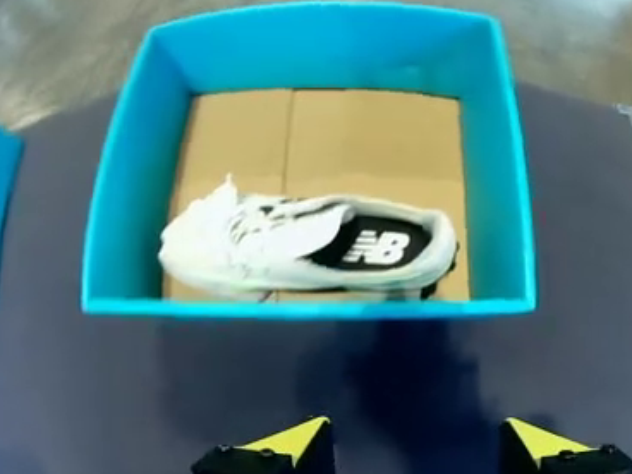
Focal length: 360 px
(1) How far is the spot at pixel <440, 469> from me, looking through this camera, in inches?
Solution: 12.7 inches
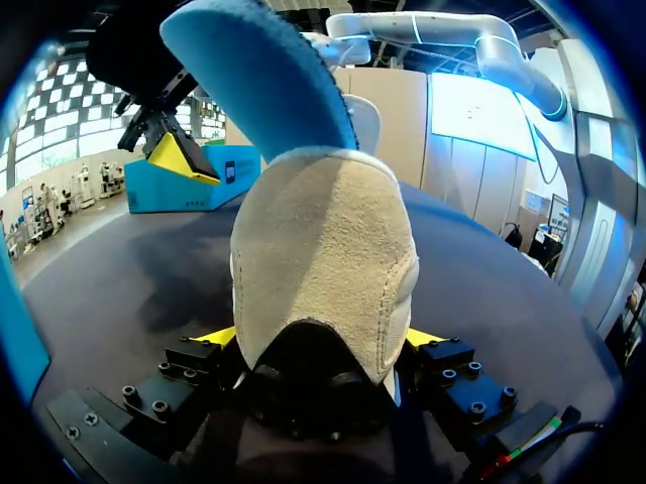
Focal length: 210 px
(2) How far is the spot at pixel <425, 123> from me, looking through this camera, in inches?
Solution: 67.3 inches
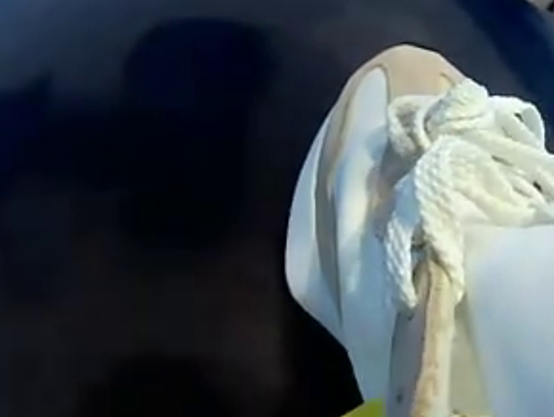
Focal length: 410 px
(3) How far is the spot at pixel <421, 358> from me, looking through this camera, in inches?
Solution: 2.7 inches
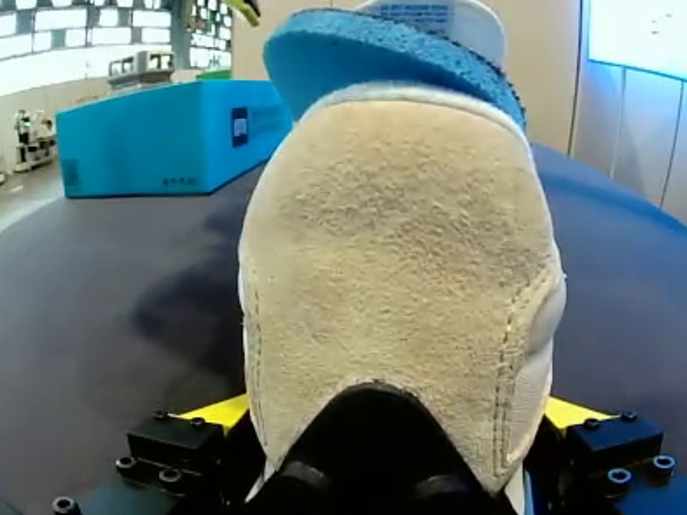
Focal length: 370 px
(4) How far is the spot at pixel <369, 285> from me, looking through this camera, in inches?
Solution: 2.8 inches
